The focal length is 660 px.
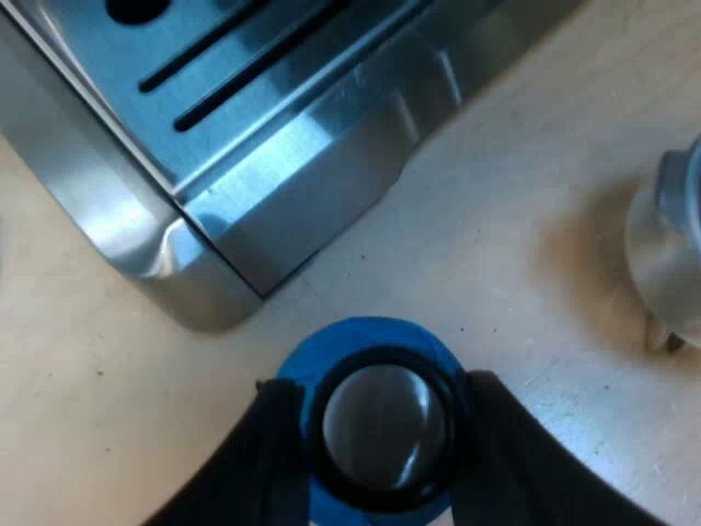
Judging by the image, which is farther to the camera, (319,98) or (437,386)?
(319,98)

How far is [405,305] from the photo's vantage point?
0.215 m

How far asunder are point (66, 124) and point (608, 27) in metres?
0.184

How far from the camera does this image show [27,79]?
0.183 meters

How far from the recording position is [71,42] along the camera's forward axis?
18.3 centimetres

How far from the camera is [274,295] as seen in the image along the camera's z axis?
21.9 centimetres

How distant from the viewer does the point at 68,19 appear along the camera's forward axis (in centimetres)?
18.6

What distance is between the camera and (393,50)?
0.180m

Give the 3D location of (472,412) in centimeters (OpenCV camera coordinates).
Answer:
(1.8, 2.1, 10.4)

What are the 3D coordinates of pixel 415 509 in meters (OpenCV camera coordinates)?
(0.008, 0.033, 0.095)

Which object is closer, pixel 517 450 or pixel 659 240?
pixel 517 450

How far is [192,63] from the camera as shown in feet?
0.588

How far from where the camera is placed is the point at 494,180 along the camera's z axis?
225mm

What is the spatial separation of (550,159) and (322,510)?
14.8 cm

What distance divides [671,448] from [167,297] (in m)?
0.153

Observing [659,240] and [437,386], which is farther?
[659,240]

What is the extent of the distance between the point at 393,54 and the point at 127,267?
0.090 meters
